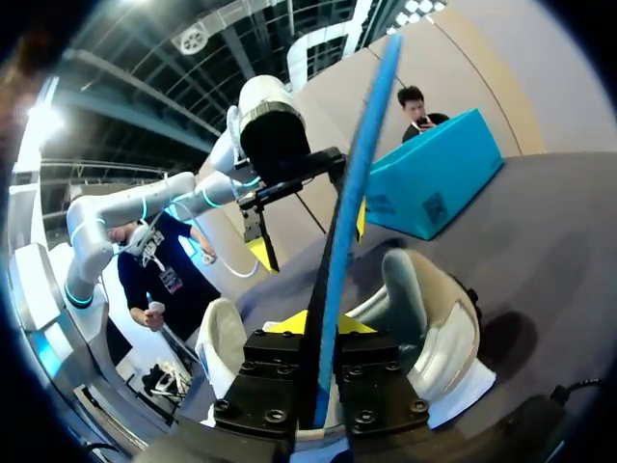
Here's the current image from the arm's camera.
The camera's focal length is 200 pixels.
What's the z-distance of the shoe at (435, 318) from the camera? Round it.
8 centimeters
From where this photo was taken, how far away is the point at (367, 371)? Round it.
6 centimeters
Farther one, the point at (452, 342) or the point at (153, 191)?
the point at (153, 191)
Say whether the point at (199, 146) is located less than 740 centimeters from the camera that shot this. True or false?
true
Could you estimate how far the point at (237, 258) is from the camera? Round it.
191 centimeters
